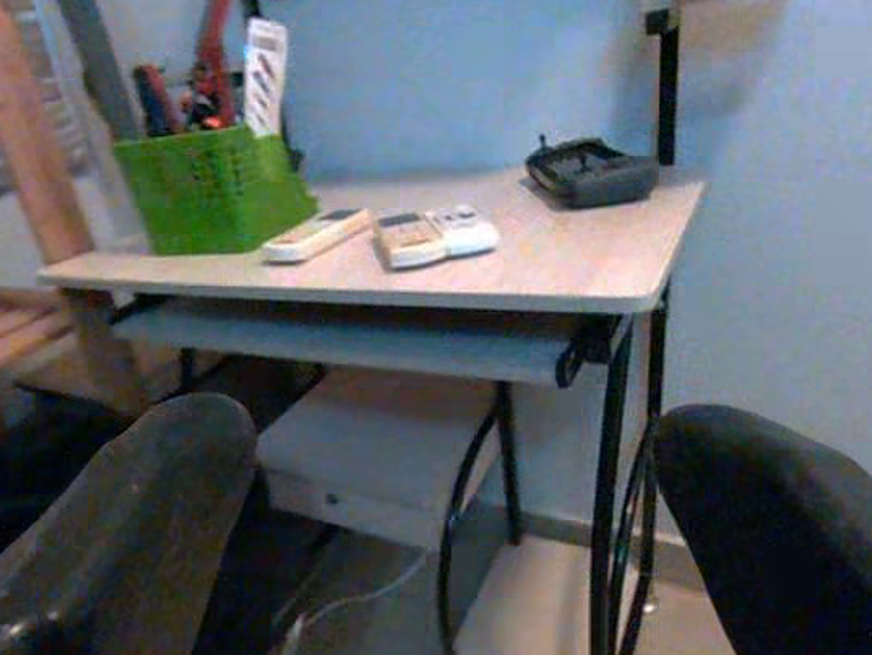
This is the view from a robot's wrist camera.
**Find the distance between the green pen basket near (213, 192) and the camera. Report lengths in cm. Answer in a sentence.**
In this image, the depth of the green pen basket near (213, 192) is roughly 63.9 cm.

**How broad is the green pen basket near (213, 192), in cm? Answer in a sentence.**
Width-wise, the green pen basket near (213, 192) comes in at 11.7 cm.

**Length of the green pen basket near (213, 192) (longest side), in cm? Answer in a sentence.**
The length of the green pen basket near (213, 192) is about 17.5 cm.

